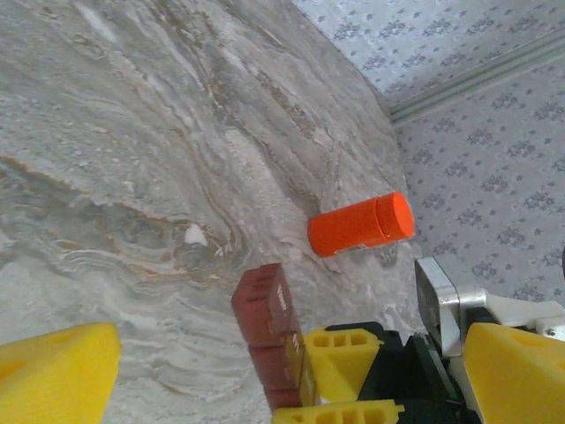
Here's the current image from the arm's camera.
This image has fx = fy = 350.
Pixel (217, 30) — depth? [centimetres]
38.1
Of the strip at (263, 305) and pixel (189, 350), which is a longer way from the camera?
pixel (189, 350)
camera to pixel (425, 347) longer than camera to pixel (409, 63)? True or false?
false
